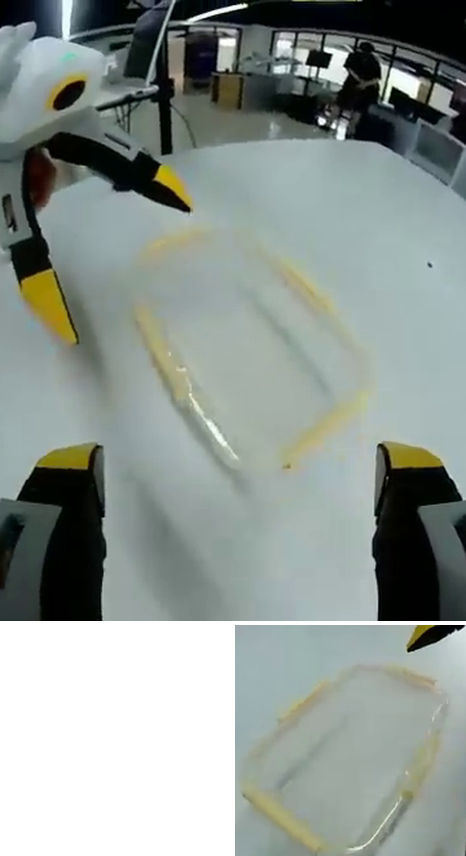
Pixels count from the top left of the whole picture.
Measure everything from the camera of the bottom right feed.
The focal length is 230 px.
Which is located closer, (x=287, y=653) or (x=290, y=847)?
(x=290, y=847)

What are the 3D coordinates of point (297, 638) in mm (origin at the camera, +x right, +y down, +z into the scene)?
(-110, -204, 424)

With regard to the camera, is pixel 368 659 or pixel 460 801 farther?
pixel 368 659

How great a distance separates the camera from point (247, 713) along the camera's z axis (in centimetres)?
28.9

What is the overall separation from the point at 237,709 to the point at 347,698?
156mm

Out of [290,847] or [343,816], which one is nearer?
[290,847]

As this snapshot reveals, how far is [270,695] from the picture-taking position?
0.311 meters

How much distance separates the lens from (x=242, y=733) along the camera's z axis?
10.53 inches

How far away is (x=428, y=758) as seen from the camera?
241 millimetres

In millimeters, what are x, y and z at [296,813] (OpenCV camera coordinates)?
(-51, 69, 205)

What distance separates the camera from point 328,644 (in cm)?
40.2

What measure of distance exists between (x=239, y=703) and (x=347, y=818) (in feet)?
0.728

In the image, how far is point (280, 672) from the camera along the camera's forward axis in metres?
0.347

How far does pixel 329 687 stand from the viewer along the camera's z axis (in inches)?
12.58

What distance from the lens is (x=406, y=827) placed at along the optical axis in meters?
0.195

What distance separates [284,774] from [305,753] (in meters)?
0.033

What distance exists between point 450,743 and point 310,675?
0.738 feet
